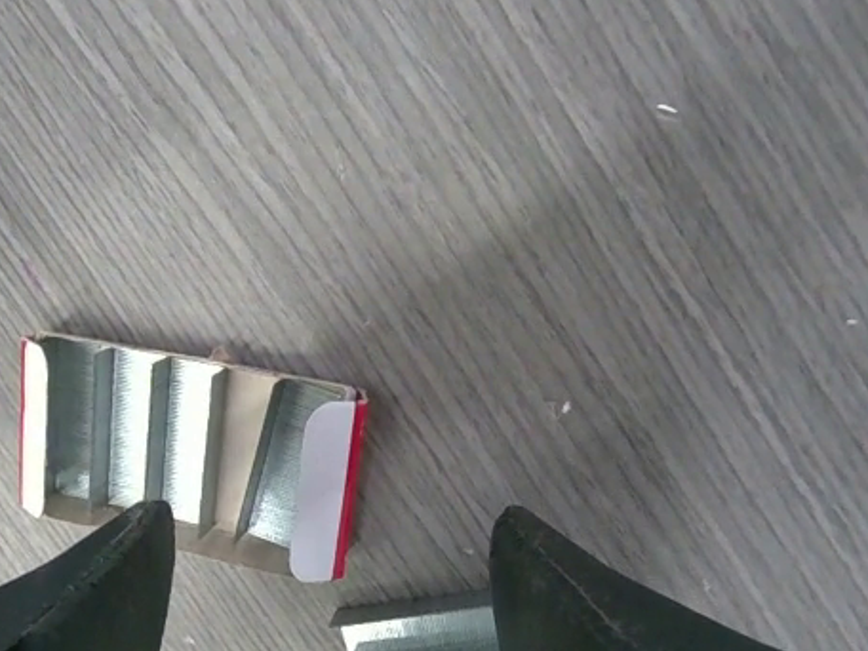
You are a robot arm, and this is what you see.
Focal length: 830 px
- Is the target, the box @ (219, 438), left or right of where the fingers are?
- Left.
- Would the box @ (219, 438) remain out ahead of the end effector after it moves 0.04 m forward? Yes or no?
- No.
